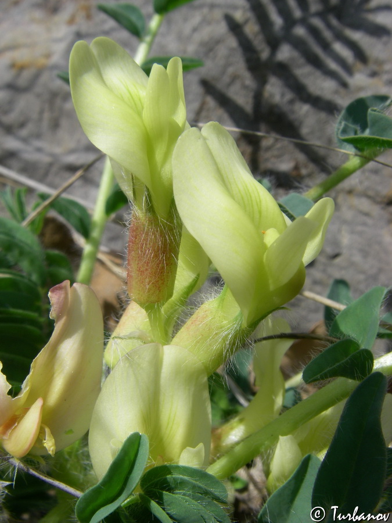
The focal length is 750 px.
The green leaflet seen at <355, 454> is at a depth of 0.081 m.
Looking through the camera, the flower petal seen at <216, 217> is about 0.079 m away.
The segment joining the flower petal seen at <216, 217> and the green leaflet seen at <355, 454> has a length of 0.030 m.
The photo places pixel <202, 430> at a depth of 0.087 m.
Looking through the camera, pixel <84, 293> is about 0.086 m away.
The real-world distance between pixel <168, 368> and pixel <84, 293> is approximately 0.013 m.
